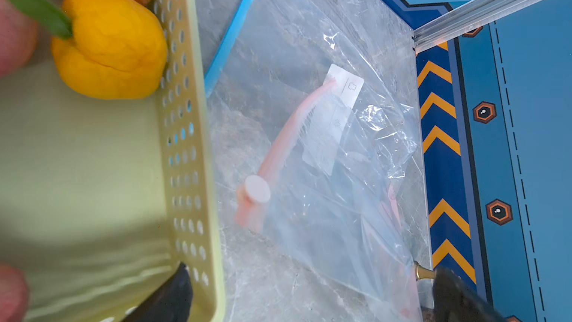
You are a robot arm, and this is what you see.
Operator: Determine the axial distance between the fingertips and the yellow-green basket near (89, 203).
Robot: Approx. 7.6 centimeters.
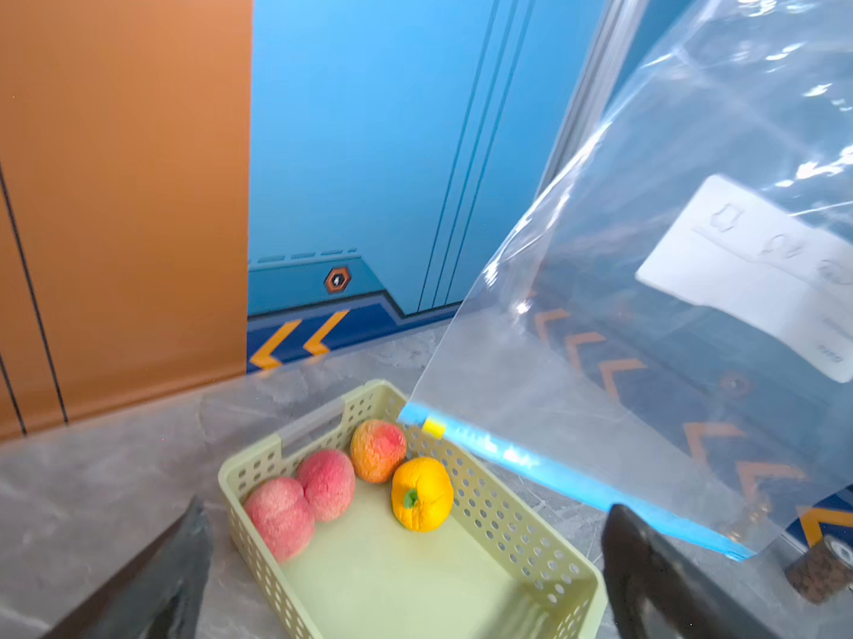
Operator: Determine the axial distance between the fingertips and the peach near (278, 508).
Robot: Approx. 17.7 centimeters.
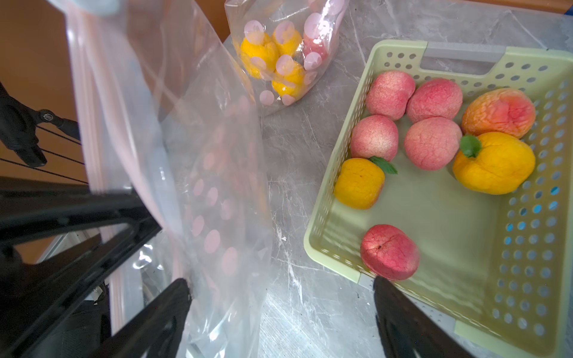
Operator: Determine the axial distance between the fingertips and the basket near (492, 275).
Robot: Approx. 9.8 centimeters.
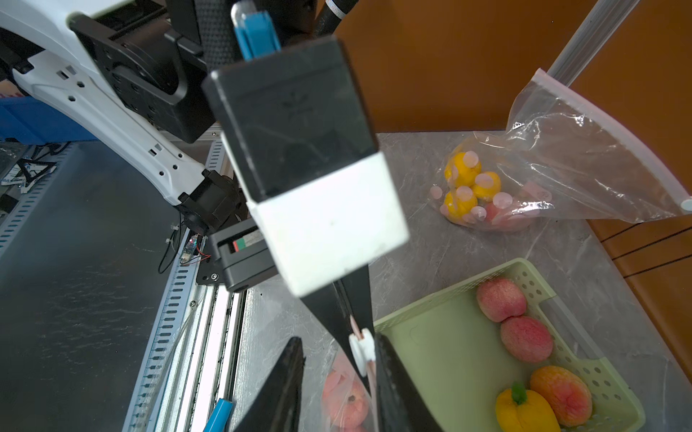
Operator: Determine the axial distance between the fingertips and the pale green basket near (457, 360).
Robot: Approx. 18.4 centimeters.
